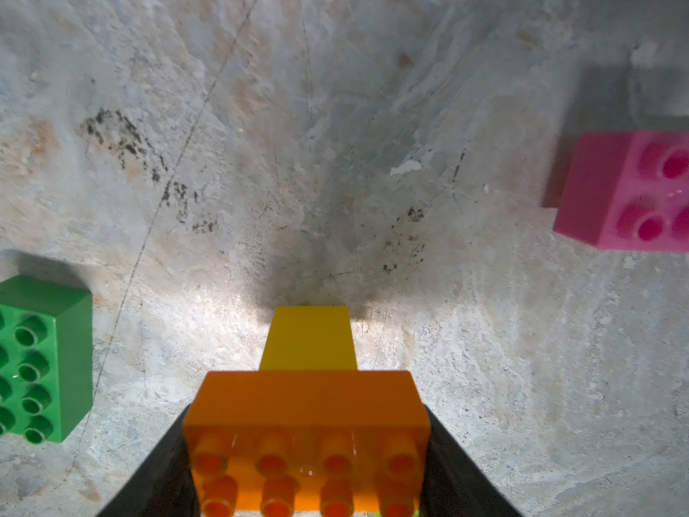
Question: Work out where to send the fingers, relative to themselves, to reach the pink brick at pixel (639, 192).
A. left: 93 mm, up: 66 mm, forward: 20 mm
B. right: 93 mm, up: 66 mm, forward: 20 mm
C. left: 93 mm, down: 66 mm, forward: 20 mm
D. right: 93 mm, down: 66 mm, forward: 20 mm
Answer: B

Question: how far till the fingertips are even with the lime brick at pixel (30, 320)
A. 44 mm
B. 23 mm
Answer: B

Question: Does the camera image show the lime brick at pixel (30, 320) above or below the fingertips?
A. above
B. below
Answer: A

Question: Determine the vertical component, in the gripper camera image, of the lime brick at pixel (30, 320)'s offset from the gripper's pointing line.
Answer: up: 19 mm

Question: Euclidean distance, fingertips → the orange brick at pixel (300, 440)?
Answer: 25 mm

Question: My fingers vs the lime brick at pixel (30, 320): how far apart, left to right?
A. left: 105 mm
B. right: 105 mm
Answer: A

